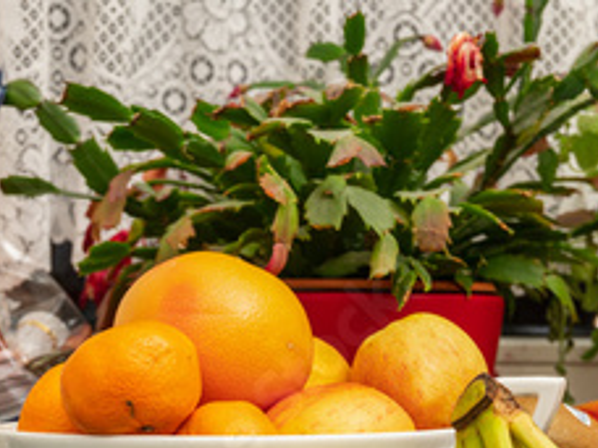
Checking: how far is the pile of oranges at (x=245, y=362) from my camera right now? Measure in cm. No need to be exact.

89 cm

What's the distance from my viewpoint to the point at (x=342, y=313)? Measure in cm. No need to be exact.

105 cm

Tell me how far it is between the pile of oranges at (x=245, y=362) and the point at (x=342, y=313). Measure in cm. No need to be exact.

17 cm

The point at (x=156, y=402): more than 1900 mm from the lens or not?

no

